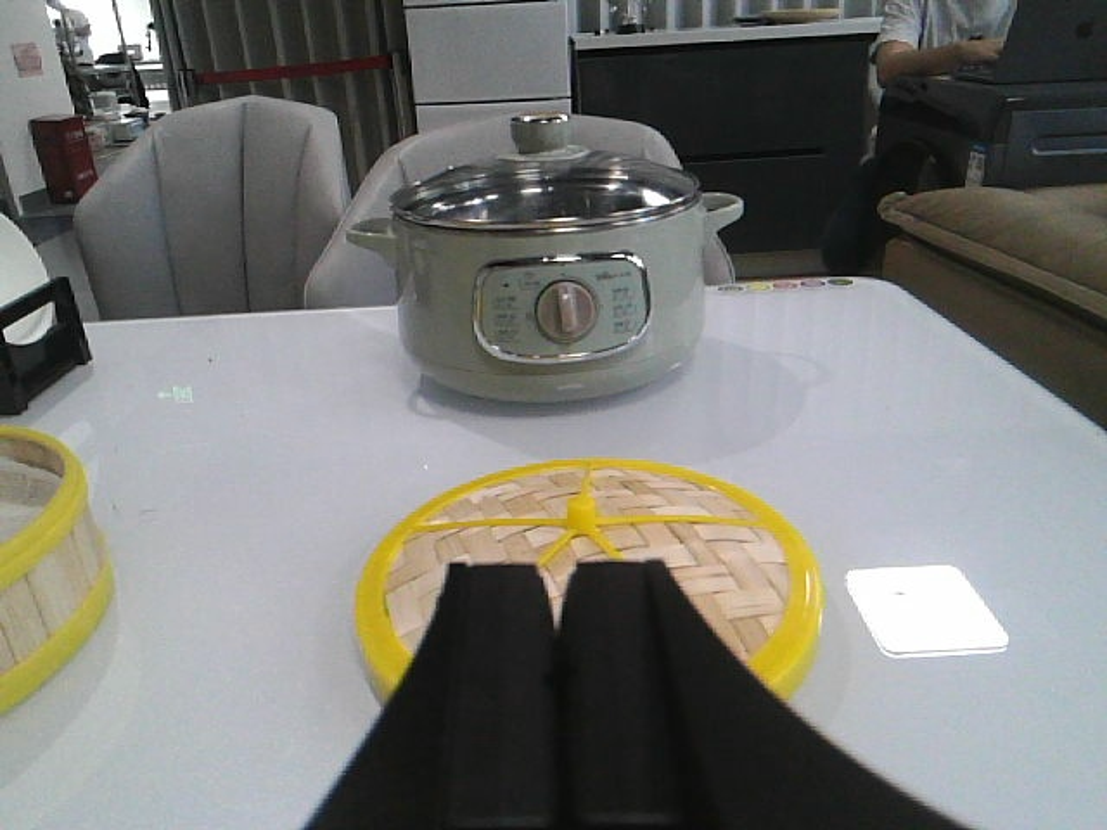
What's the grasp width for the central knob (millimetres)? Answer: 39
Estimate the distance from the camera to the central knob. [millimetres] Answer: 563
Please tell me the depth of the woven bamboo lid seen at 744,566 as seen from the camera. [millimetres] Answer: 397
